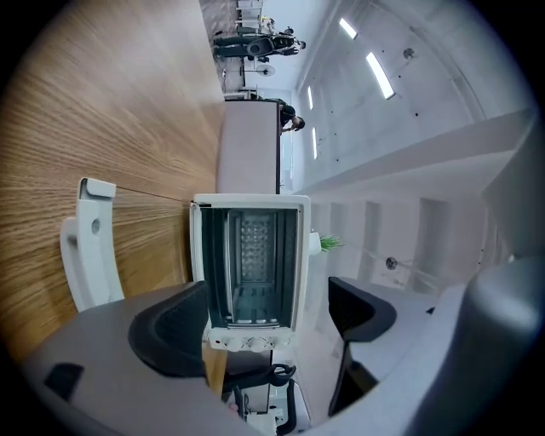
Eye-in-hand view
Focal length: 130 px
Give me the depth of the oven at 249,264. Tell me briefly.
The camera is separated from the oven at 249,264 by 48.6 cm.
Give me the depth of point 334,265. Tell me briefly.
The camera is separated from point 334,265 by 370.6 cm.
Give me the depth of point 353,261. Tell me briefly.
The camera is separated from point 353,261 by 296.5 cm.
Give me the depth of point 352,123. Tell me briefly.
The camera is separated from point 352,123 by 264.7 cm.
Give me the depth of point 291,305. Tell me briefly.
The camera is separated from point 291,305 by 26.5 cm.
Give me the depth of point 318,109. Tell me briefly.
The camera is separated from point 318,109 by 387.3 cm.
